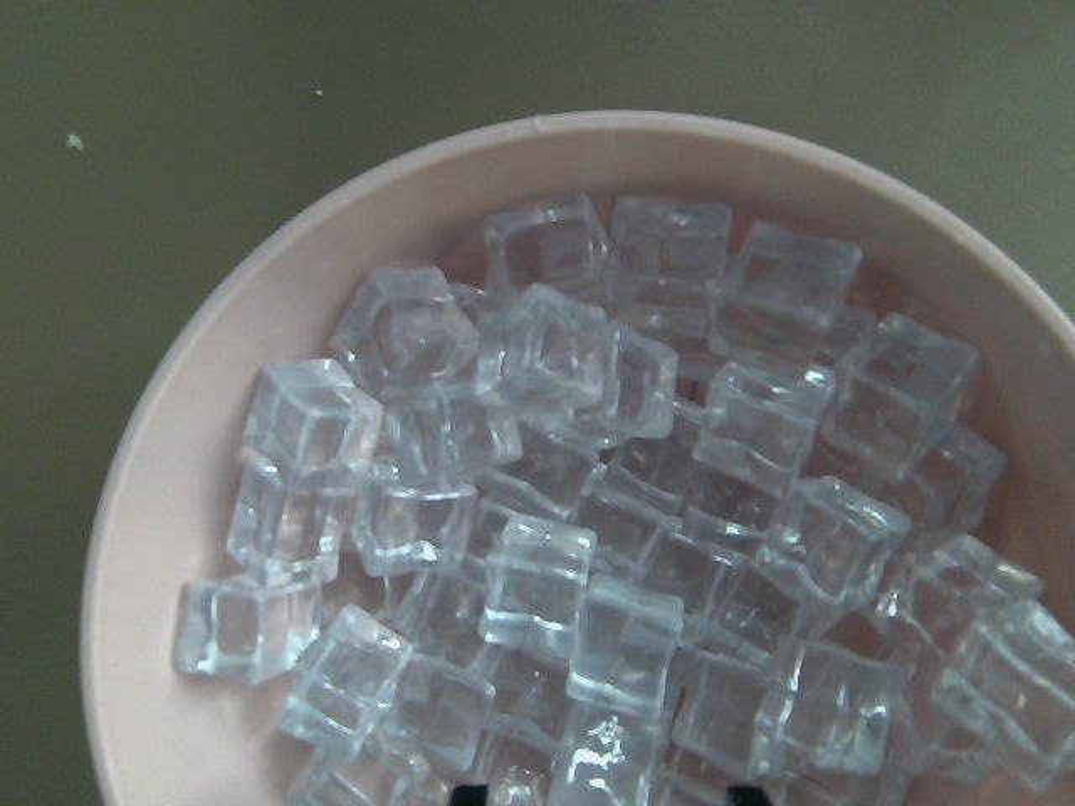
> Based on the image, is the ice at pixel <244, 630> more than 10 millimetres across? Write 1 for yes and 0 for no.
1
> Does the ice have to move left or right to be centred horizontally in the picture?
right
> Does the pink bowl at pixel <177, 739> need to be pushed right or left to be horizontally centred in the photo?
right
